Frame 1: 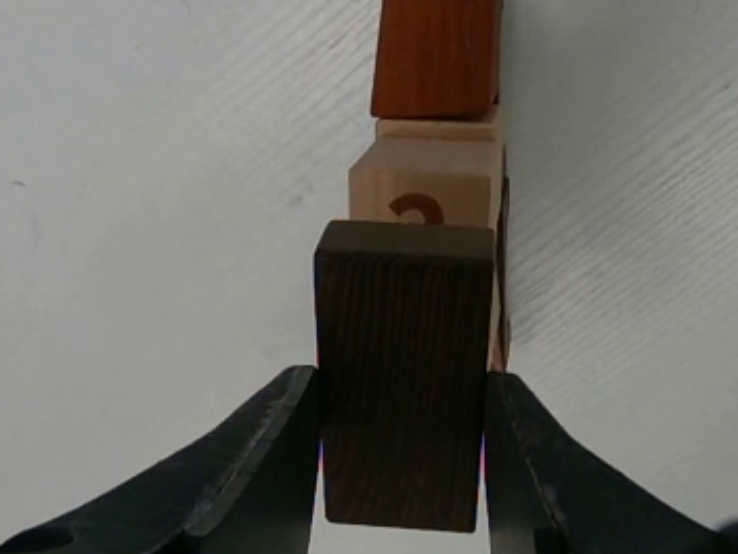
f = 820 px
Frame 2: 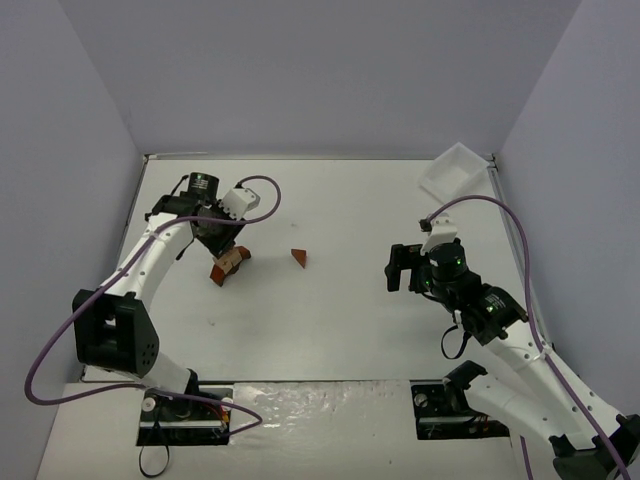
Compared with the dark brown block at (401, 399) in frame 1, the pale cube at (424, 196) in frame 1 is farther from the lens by 25 mm.
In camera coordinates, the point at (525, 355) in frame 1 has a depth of 279 mm.
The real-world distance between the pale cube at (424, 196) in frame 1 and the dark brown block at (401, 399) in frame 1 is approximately 47 mm.
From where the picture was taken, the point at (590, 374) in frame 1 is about 276 mm away.
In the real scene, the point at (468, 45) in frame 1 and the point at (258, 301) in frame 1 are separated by 129 mm, point to point.
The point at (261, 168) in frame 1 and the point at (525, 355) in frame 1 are 109 mm apart.
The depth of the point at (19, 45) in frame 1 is 278 mm.
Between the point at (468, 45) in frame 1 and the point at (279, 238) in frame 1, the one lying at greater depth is the point at (279, 238) in frame 1.
